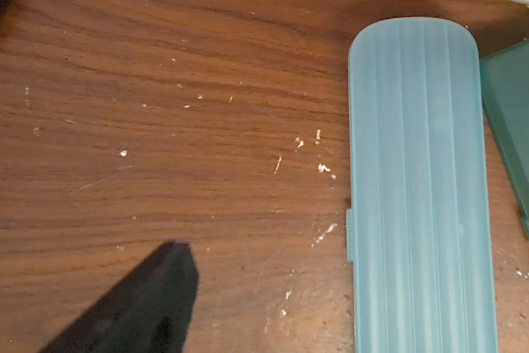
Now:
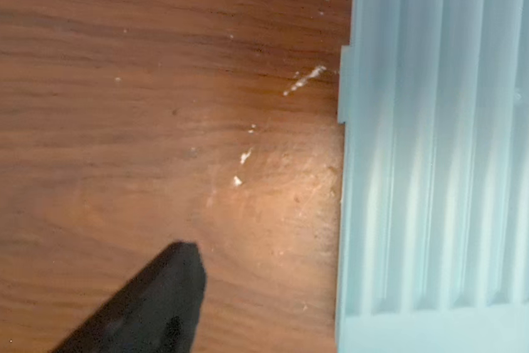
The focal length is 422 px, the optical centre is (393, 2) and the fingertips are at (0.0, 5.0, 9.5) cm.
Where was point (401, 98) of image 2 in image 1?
[386, 239]
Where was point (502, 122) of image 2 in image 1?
[453, 248]
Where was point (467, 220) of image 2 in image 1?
[439, 323]
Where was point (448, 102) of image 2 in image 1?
[415, 238]
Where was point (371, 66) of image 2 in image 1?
[365, 219]
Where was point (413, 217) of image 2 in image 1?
[402, 325]
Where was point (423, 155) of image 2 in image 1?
[403, 278]
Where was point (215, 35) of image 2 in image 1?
[267, 212]
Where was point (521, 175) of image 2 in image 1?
[472, 284]
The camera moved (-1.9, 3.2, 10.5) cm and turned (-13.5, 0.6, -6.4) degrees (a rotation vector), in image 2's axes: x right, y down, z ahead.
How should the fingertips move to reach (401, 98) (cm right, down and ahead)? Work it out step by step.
In image 1: (386, 239)
Lens distortion: small, but non-square pixels can throw off triangulation
Depth by eye ≈ 14.0 cm
Right of the camera ≈ 0.3 cm
Down from the camera ≈ 3.0 cm
From the fingertips = (right, down, depth) - fingertips = (0.3, 3.0, 14.0) - (0.0, 5.0, 9.5) = (0.3, -2.0, 4.5) cm
Between the fingers? no
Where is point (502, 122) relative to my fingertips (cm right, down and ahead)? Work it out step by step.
In image 1: (453, 248)
Lens distortion: small
Corrected for the turn = (453, 248) rotated by (13.5, -0.6, 6.4) degrees = (423, 133)
Disparity in x = 423 - 502 = -79 px
Pixels from centre = 423 - 393 = 30 px
Depth = (focal length · move right - pixels from centre · move ahead) / disparity = (422 · (-1.9) - 30 · 10.5) / (-79) = (-801.8 - 315) / (-79) = -1116.8 / (-79) = 14.1 cm
Right of the camera ≈ 3.7 cm
Down from the camera ≈ 3.8 cm
From the fingertips = (right, down, depth) - fingertips = (3.7, 3.8, 14.1) - (0.0, 5.0, 9.5) = (3.7, -1.2, 4.6) cm
Between the fingers? no
